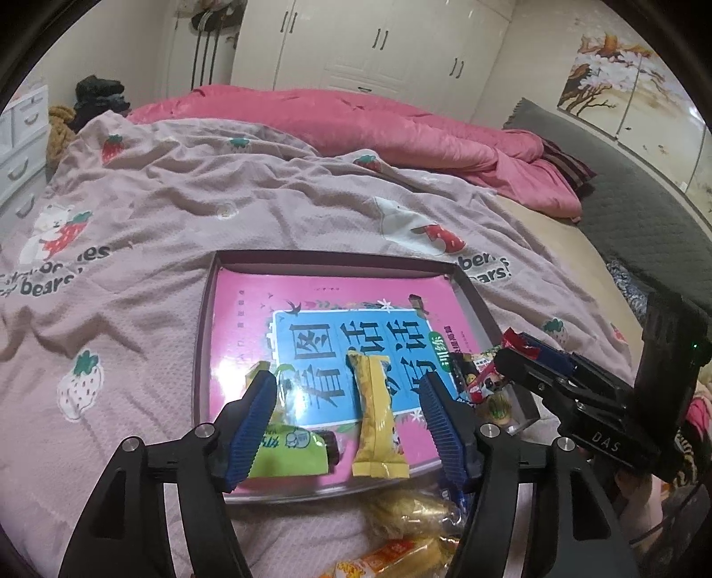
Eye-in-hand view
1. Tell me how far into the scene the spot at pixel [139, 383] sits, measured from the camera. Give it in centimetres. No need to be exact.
about 17 cm
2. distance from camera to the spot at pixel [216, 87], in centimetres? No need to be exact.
about 90 cm
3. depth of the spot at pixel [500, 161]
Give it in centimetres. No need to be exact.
about 82 cm
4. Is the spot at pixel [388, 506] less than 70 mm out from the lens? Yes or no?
no
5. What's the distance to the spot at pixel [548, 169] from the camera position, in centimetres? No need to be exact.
about 106 cm
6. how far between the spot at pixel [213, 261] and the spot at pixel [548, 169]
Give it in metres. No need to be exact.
about 1.62 m
